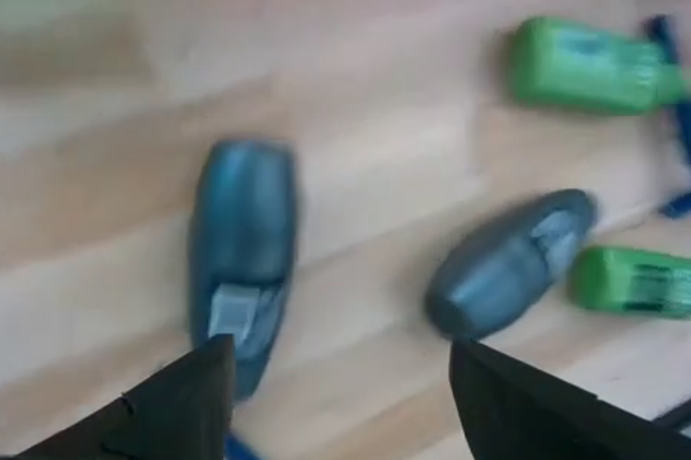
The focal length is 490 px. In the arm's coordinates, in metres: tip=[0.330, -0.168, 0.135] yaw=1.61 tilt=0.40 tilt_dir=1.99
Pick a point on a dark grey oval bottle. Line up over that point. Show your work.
Dark grey oval bottle: at (240, 254)
Spot straight below the gripper: (244, 278)
Error right in the image ≈ -0.002 m
Error up in the image ≈ 0.010 m
Image right, in the arm's axes = (cos(yaw), sin(yaw)) = (cos(1.61), sin(1.61)) = (-0.039, 0.999)
Image up, in the arm's axes = (-sin(yaw), cos(yaw)) = (-0.999, -0.039)
Move = error right × image right + error up × image up = -0.002 × (-0.039, 0.999) + 0.010 × (-0.999, -0.039) = (-0.010, -0.002) m
Target = tip + move = (0.330, -0.168) + (-0.010, -0.002) = (0.320, -0.170) m
Length of the move = √((-0.010)² + (-0.002)²) = 0.010 m
Lined up to begin with (within 0.02 m)? 0.010 < 0.02, so yes
